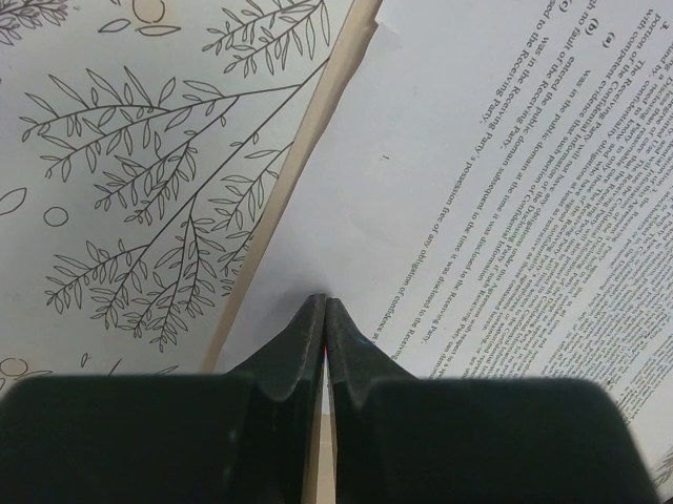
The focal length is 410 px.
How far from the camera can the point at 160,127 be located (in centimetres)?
11.4

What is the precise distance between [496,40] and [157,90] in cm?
10.3

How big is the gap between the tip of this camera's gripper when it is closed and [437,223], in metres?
0.051

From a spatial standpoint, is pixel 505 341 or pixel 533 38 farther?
pixel 505 341

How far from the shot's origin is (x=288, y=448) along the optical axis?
0.175 feet

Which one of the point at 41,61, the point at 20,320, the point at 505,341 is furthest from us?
the point at 505,341

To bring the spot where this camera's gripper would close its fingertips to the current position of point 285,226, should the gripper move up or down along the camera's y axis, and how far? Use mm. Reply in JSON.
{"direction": "up", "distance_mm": 28}

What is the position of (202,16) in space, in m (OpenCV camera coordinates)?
(-0.032, -0.062, 0.105)

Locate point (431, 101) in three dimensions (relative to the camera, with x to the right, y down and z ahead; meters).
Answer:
(0.033, -0.049, 0.131)

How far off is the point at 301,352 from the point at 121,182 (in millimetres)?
72

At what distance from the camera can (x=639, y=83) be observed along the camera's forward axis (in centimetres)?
15.0

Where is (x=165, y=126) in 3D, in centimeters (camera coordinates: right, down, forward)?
(-4.5, -3.6, 11.4)

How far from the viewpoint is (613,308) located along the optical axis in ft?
0.652

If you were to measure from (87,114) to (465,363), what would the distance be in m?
0.173

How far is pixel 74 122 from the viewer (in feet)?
0.354

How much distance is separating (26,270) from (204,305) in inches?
2.06

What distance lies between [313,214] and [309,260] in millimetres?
17

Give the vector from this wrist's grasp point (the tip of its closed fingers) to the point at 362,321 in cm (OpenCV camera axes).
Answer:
(1.5, 0.8, 1.2)

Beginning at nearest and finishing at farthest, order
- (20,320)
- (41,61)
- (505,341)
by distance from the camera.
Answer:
(41,61) < (20,320) < (505,341)

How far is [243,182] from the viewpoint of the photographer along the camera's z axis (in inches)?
4.95

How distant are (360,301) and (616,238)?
0.393 feet

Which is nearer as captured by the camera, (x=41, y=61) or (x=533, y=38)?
(x=41, y=61)

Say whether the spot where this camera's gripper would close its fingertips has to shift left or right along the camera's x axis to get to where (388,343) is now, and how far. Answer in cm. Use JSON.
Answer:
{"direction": "right", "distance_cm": 2.6}

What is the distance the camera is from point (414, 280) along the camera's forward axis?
16.0cm

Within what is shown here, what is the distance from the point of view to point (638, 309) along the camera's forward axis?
0.671 ft

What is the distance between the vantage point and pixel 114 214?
0.120 metres

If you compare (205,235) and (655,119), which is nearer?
(205,235)
